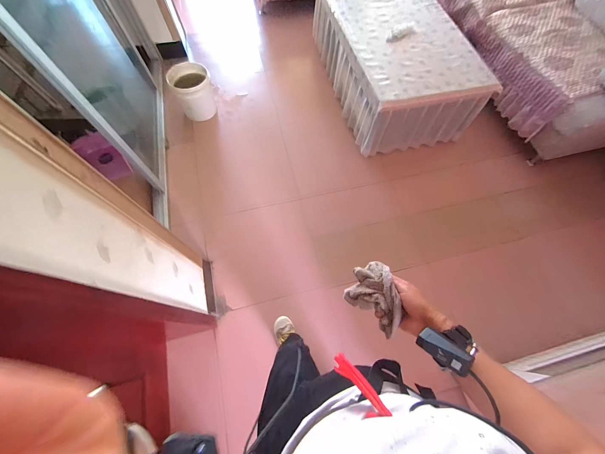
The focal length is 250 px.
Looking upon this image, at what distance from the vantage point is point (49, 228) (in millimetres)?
468

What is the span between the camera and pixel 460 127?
5.579 ft

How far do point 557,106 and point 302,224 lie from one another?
1564 mm

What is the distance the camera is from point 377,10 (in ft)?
5.589

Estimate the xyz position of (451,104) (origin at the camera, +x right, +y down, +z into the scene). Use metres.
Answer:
(0.858, -0.701, 1.465)

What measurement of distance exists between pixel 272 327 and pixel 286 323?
0.106 metres

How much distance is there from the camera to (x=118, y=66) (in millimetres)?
1945

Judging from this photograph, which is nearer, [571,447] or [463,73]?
[571,447]

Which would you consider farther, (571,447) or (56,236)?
(56,236)

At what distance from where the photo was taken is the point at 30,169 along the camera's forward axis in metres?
0.450

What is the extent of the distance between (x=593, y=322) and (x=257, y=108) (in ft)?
7.865

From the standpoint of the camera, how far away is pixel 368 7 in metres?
1.714

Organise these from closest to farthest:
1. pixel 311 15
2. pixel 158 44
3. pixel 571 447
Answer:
pixel 571 447 < pixel 158 44 < pixel 311 15

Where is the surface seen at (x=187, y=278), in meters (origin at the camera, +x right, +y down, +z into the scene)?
(-0.489, 0.219, 1.076)

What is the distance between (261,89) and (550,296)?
234.2cm

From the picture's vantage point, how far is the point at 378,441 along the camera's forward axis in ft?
0.782

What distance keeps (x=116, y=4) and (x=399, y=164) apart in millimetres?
2164

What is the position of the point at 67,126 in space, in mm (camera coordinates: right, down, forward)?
(-1219, -521, 1316)

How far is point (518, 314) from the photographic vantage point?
5.187 ft

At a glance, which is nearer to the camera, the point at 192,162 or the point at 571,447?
the point at 571,447

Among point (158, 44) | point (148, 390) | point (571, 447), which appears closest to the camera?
point (571, 447)

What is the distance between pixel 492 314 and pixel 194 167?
2144mm

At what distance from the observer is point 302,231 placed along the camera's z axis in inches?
58.00
